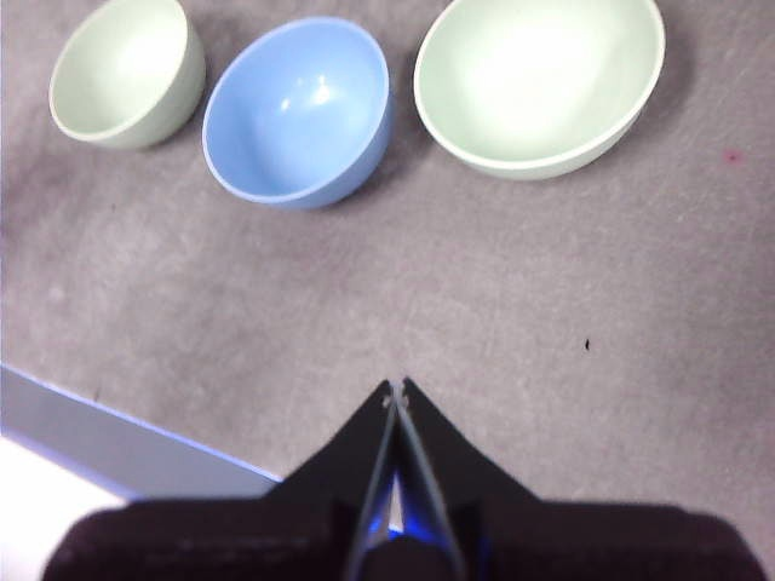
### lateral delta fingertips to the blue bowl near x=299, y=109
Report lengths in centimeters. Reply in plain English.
The sideways correction needed to align the end effector with the blue bowl near x=299, y=109 is 7.4 centimeters left.

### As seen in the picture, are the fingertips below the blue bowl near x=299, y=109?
Yes.

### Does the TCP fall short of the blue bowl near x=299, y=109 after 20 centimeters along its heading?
yes

